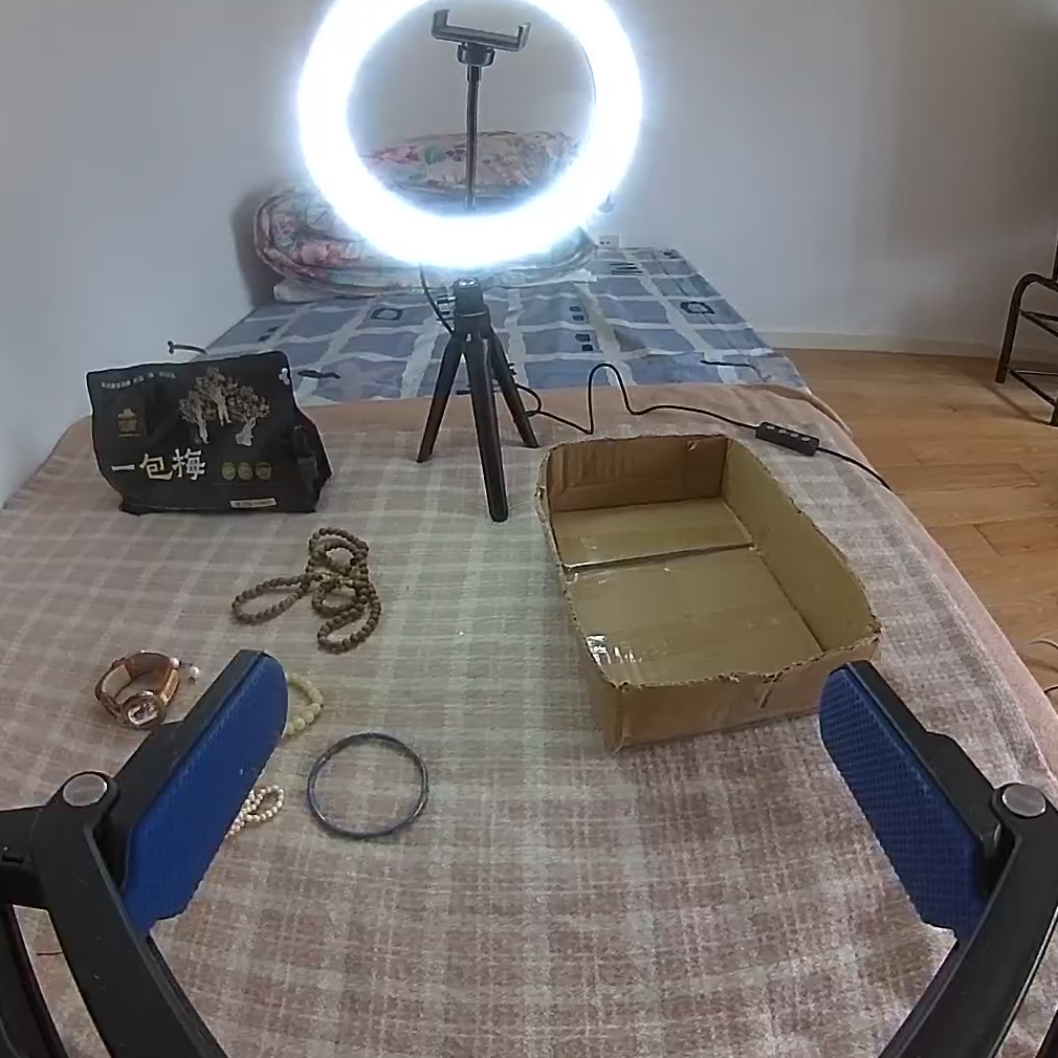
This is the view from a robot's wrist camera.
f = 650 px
The real-world distance between the black snack bag seen at (219, 433) and the small tripod seen at (476, 343) is approximately 25.0 cm.
For the cardboard box seen at (713, 608), the width is 18.2 cm.
The picture puts the black snack bag seen at (219, 433) at a depth of 53.5 cm.
From the camera's viewpoint, the farther of the small tripod seen at (476, 343) and the cardboard box seen at (713, 608) is the small tripod.
